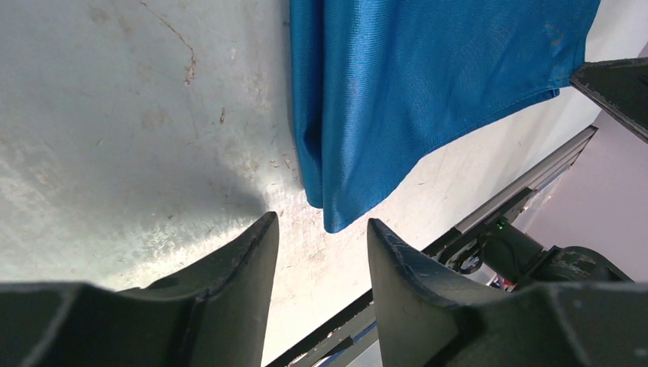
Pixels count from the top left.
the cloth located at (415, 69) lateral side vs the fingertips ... right
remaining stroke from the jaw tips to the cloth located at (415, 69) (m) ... 0.057
